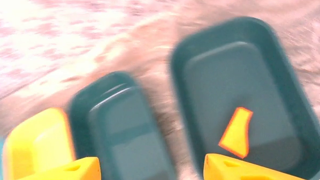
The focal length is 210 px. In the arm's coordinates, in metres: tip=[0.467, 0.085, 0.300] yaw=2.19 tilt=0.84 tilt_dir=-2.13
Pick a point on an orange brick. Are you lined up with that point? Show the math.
Orange brick: at (236, 132)
Where the gripper would land if it went straight down: (218, 156)
Offset right in the image ≈ 0.033 m
Offset up in the image ≈ 0.032 m
Image right, in the arm's axes = (cos(yaw), sin(yaw)) = (cos(2.19), sin(2.19)) = (-0.580, 0.814)
Image up, in the arm's axes = (-sin(yaw), cos(yaw)) = (-0.814, -0.580)
Move = offset right × image right + offset up × image up = 0.033 × (-0.580, 0.814) + 0.032 × (-0.814, -0.580) = (-0.045, 0.008) m
New position = tip + move = (0.467, 0.085) + (-0.045, 0.008) = (0.422, 0.093) m
Distance to move = √((-0.045)² + 0.008²) = 0.046 m
Lined up (within 0.02 m)? 0.046 ≥ 0.02, so no
